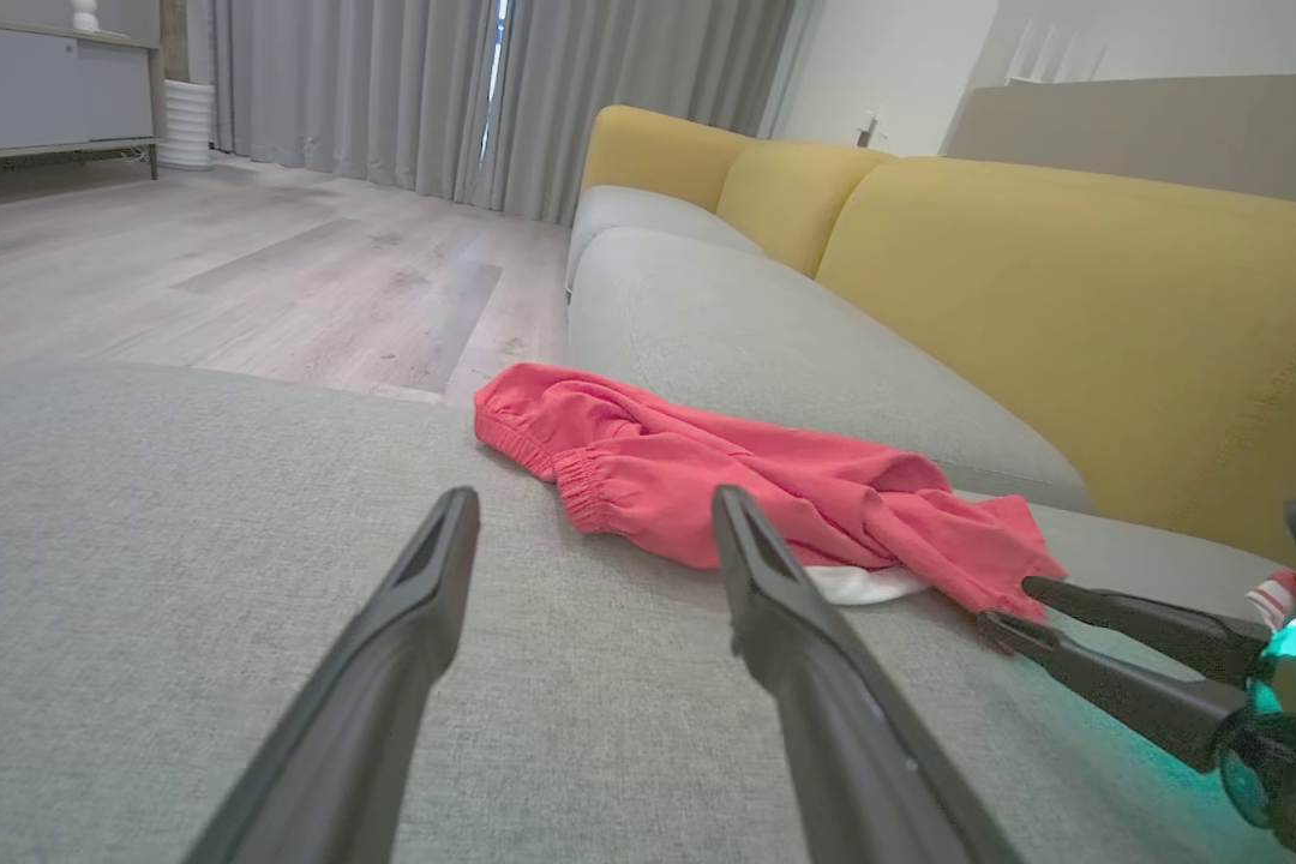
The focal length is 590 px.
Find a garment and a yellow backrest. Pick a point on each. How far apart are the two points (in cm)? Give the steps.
Garment: pixel (636, 454), depth: about 27.4 cm
Yellow backrest: pixel (1138, 304), depth: about 68.1 cm
Offset across the image: about 66.2 cm
Depth offset = 68.1 - 27.4 = 40.7 cm
Total distance = sqrt(offset across the image^2 + depth offset^2) = sqrt(66.2^2 + 40.7^2) = 77.7 cm
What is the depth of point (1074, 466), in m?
0.72
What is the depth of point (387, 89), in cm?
303.8
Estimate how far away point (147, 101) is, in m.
2.11
